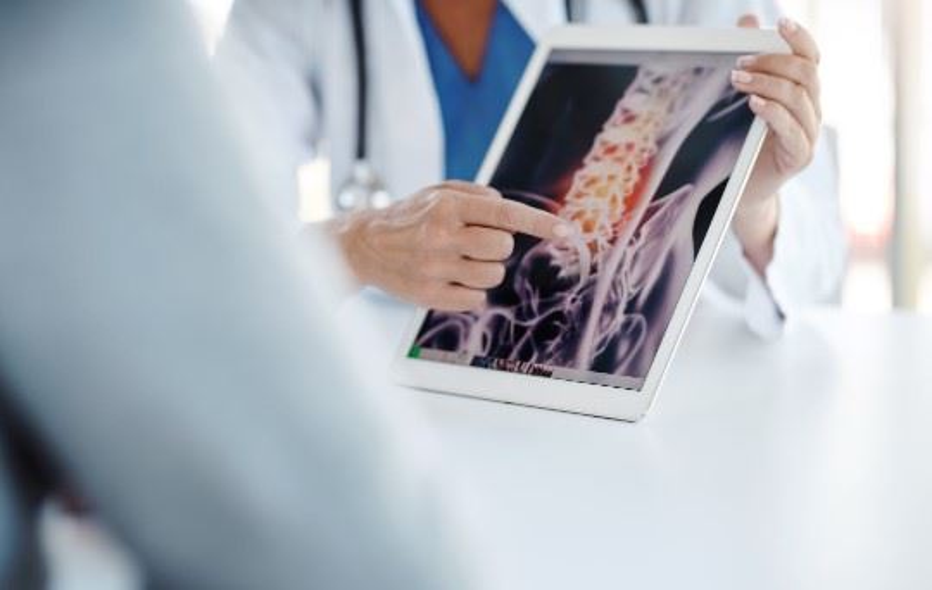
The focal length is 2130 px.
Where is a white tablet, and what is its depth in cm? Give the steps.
Position in the image: (627, 216)
Endpoints: (513, 402), (696, 30)
Size in the image = √((696 - 513)² + (402 - 30)²) = 415 px
Real size ≈ 27.5 cm
Depth = focal length × real size / size in the image = 2130 × 27.5 / 415 = 141.1 cm
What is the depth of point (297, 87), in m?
1.915
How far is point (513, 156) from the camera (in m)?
1.481
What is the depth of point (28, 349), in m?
0.714
